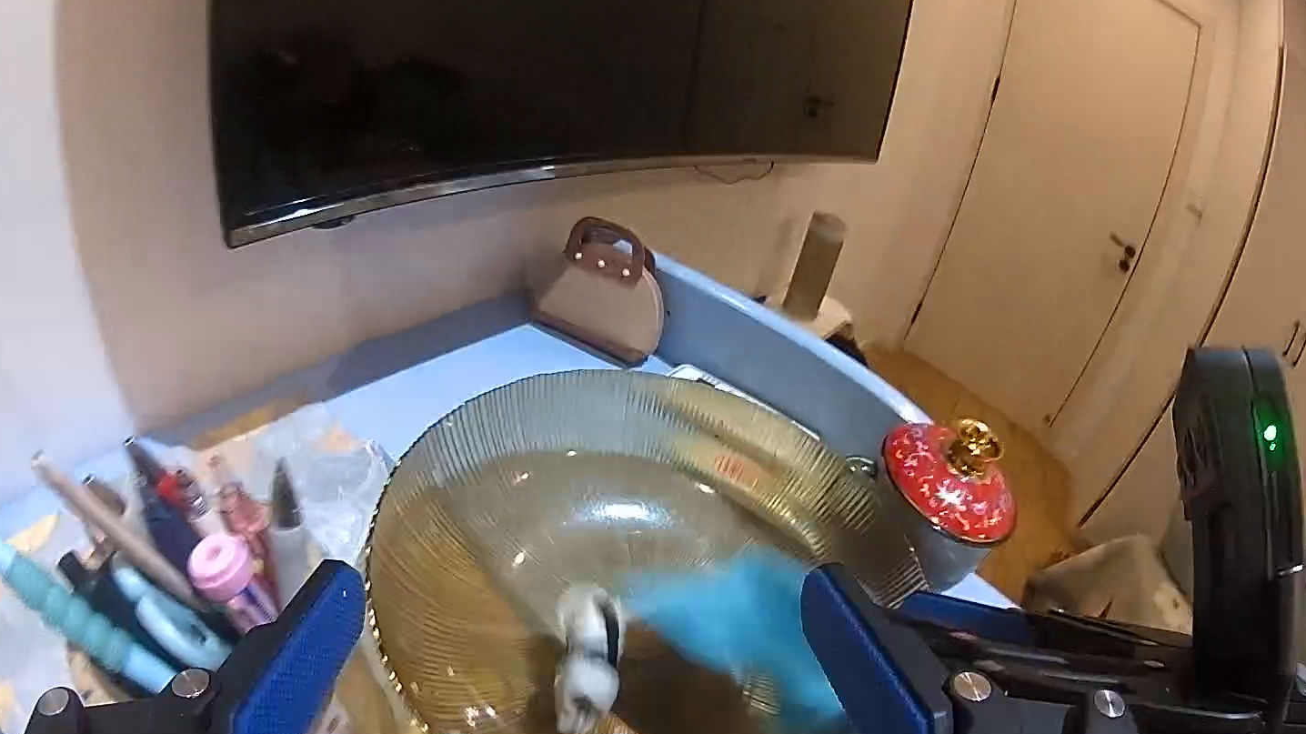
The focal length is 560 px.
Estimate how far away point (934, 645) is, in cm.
11.9
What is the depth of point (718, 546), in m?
0.331
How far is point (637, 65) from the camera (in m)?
0.348
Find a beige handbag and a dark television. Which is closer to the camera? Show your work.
Beige handbag: pixel (603, 298), depth ≈ 47.3 cm
Dark television: pixel (548, 3), depth ≈ 27.3 cm
Depths: 27.3 < 47.3
Answer: dark television
